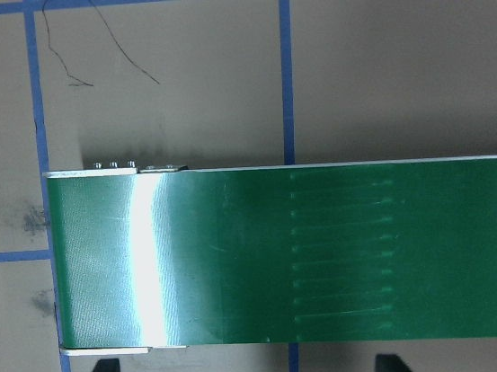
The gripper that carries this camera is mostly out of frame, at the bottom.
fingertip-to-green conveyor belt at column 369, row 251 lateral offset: right: 12 cm
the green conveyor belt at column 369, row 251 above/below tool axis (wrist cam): up: 1 cm
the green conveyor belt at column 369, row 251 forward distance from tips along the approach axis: 19 cm
